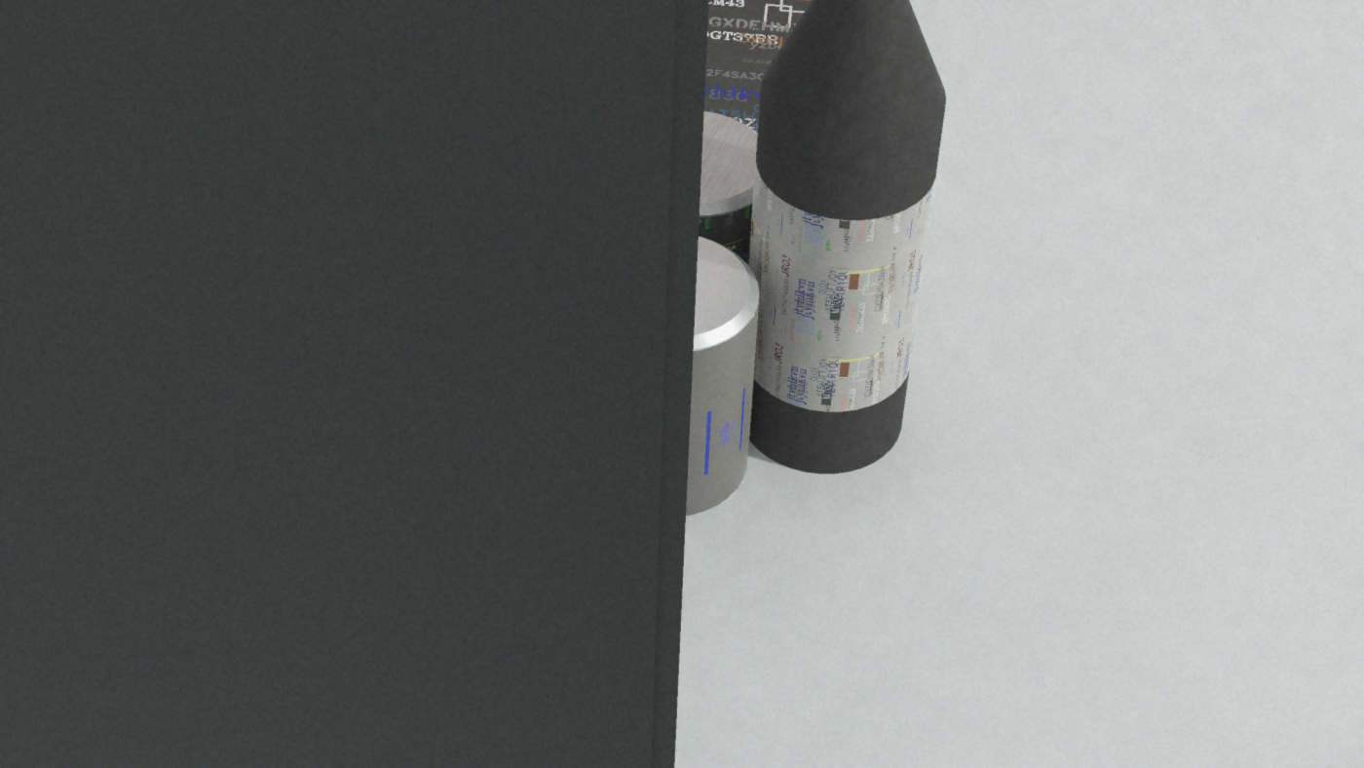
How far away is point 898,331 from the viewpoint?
98.5 cm

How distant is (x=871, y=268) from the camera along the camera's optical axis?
3.106 feet

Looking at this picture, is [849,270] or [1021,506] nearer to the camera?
[849,270]

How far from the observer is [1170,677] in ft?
3.125

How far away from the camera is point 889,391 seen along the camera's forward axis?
1.009m

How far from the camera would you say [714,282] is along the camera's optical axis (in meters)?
0.957

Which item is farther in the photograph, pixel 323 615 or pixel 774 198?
pixel 774 198

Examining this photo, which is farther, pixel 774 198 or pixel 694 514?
pixel 694 514

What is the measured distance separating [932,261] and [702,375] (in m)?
0.233

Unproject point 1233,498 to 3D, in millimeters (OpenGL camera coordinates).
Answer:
(250, -52, -1028)

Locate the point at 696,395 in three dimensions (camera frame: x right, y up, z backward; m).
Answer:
(0.006, -0.005, -0.952)

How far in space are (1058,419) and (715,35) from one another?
307 mm

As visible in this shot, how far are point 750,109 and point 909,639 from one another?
13.29 inches

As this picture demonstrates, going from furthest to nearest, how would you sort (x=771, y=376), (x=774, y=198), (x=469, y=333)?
(x=771, y=376)
(x=774, y=198)
(x=469, y=333)

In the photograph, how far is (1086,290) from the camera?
3.695 feet

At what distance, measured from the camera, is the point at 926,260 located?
1.139 metres

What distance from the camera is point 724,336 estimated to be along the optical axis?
938 mm

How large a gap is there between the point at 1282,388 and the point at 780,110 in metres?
0.319

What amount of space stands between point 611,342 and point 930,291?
2.288 ft

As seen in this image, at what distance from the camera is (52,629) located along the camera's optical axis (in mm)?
493

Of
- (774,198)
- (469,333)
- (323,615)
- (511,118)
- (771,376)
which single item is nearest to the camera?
(511,118)

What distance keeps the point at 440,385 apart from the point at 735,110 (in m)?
0.751

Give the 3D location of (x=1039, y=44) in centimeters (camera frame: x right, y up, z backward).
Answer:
(20.0, 19.0, -127.5)
